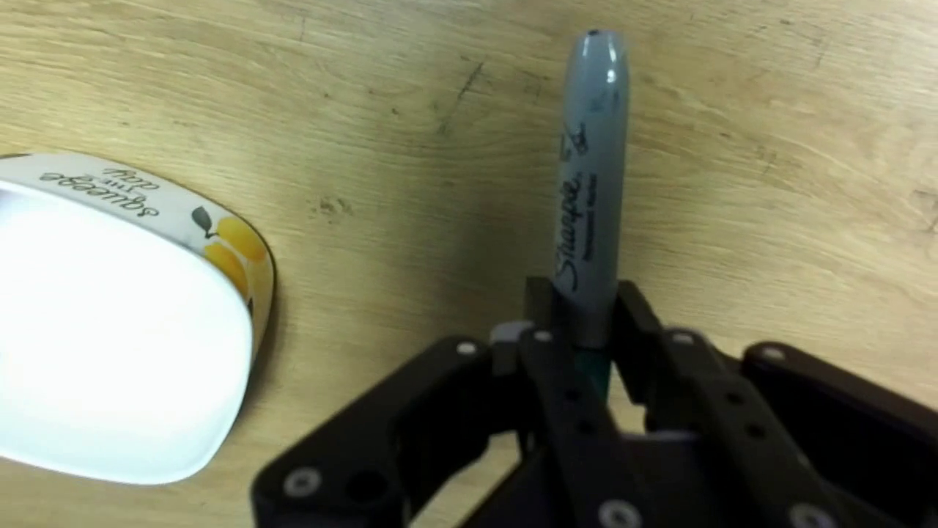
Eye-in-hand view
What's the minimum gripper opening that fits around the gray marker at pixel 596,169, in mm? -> 16 millimeters.
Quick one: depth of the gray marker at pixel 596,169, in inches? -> 5.6 inches.
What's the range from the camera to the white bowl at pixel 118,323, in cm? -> 33.7 centimeters.
